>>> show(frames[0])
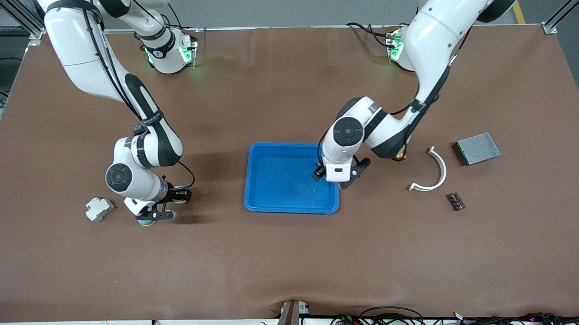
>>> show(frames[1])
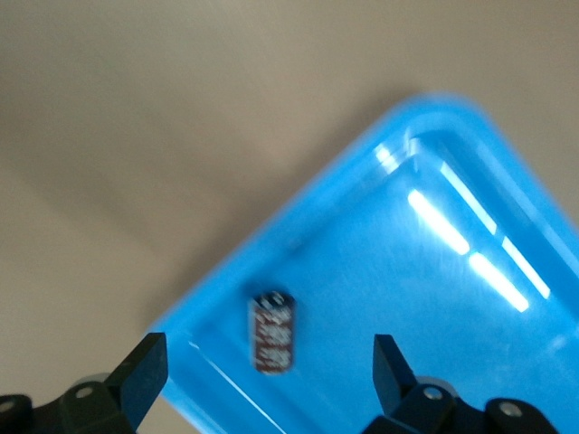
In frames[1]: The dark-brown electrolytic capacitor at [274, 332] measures 26 millimetres across.
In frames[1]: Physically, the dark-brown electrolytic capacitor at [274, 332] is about 52 millimetres in length.
